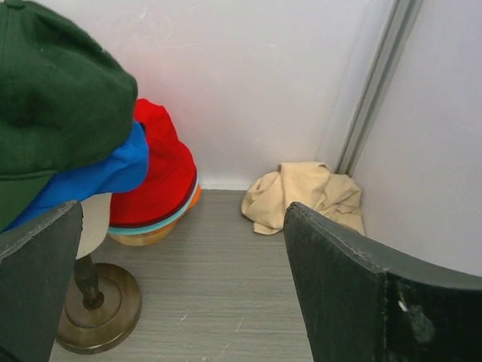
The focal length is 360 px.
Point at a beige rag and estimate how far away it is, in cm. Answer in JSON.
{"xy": [300, 193], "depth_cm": 70.8}
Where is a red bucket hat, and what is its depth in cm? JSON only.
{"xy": [158, 169], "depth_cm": 59.9}
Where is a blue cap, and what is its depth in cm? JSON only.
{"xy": [105, 174], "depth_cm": 32.9}
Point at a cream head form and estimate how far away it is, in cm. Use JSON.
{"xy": [94, 219], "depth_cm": 42.5}
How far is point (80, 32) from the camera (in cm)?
32.5
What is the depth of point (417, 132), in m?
0.563
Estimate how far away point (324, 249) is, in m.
0.106
